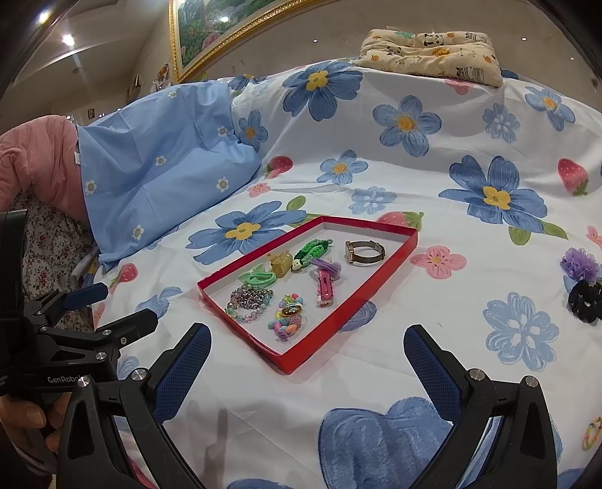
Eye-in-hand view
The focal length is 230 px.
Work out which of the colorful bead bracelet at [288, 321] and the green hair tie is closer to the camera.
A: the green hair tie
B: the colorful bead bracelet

B

